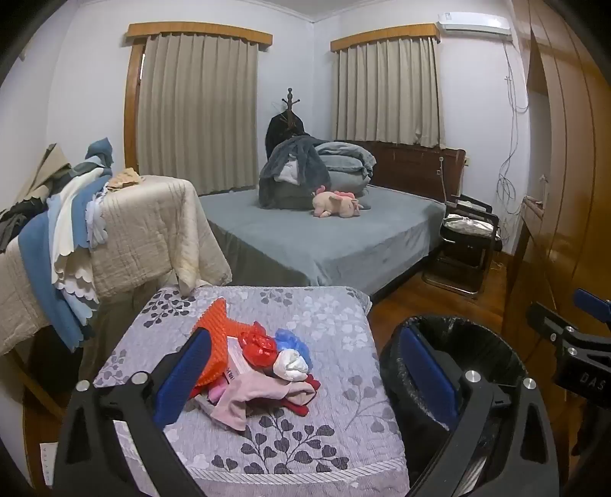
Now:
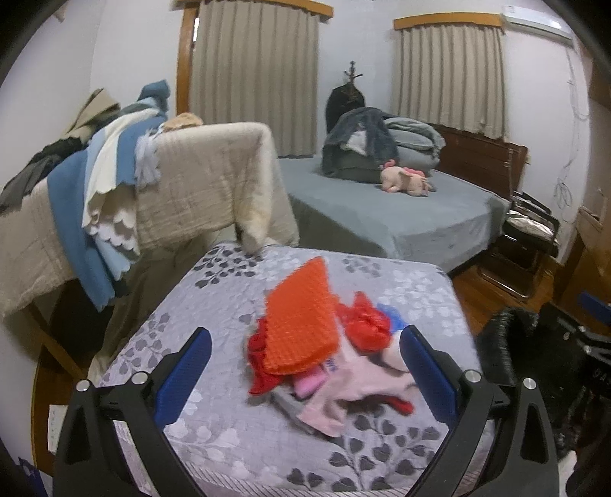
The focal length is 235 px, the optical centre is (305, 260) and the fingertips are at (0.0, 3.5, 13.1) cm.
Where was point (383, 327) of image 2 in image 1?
[268, 348]
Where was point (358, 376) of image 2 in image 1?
[246, 384]
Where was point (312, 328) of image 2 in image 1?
[211, 352]
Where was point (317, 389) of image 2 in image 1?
[221, 395]
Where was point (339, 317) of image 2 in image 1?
[240, 342]
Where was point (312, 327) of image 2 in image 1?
[212, 351]
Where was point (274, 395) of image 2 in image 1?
[198, 402]
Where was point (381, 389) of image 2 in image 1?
[265, 394]
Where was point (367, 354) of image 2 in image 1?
[261, 368]
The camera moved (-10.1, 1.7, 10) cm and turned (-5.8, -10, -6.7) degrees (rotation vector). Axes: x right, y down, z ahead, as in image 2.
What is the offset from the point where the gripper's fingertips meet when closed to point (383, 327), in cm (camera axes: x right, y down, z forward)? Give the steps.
Same point in image 1: (268, 348)
Lens distortion: too large to triangulate
Depth by eye ~ 25.6 cm
Right of the camera ~ 9.2 cm
Down from the camera ~ 7.8 cm
From the fingertips = (right, down, depth) - fingertips = (9.2, 7.8, 25.6) - (0.0, 3.5, 13.1) = (9.2, 4.3, 12.5) cm
Between the fingers? no
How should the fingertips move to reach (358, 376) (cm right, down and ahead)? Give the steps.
Same point in image 1: (246, 384)
Lens distortion: too large to triangulate
Depth by eye ~ 20.9 cm
Right of the camera ~ 5.3 cm
Down from the camera ~ 11.5 cm
From the fingertips = (right, down, depth) - fingertips = (5.3, 11.5, 20.9) - (0.0, 3.5, 13.1) = (5.3, 8.0, 7.8) cm
Between the fingers? no
